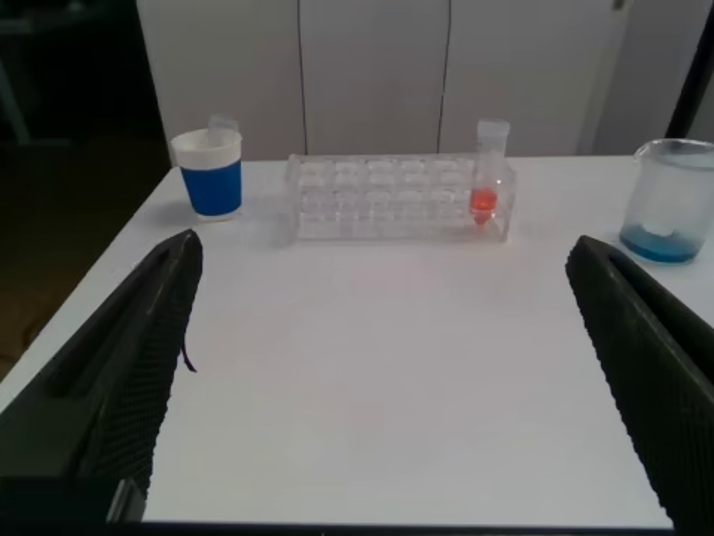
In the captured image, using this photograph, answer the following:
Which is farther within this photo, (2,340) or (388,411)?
(2,340)

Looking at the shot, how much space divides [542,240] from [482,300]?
0.135m

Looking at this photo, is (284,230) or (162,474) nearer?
(162,474)

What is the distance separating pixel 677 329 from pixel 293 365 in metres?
0.306

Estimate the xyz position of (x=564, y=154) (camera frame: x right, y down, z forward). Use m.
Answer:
(0.522, -0.287, 1.224)

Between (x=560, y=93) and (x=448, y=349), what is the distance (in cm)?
101.1

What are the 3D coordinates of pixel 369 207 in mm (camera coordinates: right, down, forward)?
(13, -63, 507)

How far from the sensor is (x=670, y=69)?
122.1cm

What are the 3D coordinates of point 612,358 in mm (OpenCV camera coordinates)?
(55, 19, 104)

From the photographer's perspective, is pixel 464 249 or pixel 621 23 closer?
pixel 464 249

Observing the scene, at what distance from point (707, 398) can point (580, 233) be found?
1.653 ft

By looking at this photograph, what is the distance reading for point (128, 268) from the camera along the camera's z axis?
481 mm

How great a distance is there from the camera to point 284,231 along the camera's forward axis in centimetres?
54.2

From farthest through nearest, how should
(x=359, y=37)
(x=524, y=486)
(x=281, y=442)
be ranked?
1. (x=359, y=37)
2. (x=281, y=442)
3. (x=524, y=486)

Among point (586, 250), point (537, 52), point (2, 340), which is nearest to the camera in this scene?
point (586, 250)

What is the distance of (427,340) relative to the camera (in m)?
0.394

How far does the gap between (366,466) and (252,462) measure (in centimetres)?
7.2

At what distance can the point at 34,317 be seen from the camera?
5.325 ft

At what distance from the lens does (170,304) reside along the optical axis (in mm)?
100

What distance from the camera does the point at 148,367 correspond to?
0.289 feet

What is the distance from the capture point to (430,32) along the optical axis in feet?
4.235

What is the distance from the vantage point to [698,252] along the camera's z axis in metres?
0.490

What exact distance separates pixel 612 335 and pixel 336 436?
244mm
